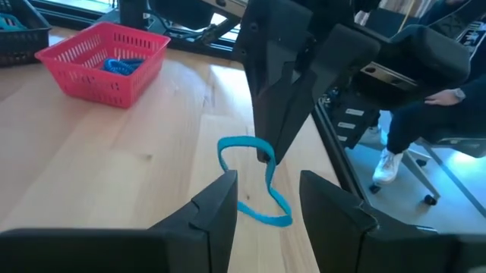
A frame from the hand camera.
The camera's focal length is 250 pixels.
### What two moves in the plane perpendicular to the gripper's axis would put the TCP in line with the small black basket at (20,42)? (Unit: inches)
12.8 in left, 2.6 in up

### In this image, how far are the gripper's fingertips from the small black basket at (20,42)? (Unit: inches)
around 16.7 in

